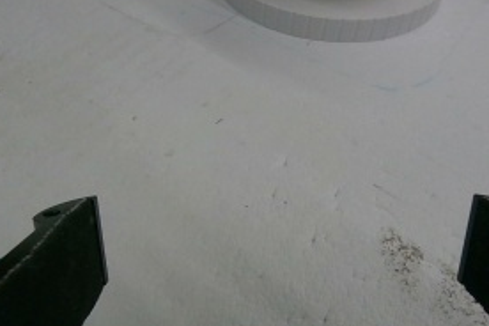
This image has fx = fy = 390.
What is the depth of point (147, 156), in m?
0.186
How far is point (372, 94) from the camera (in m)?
0.214
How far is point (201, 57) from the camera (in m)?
0.230
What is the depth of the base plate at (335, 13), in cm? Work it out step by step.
Actual size ~ 12.9 cm
Edge pixels: (240, 13), (433, 13)
Apparent size = 433 - 240 = 193 px
Depth = focal length * actual size / apparent size = 390 * 12.9 / 193 = 26.1 cm
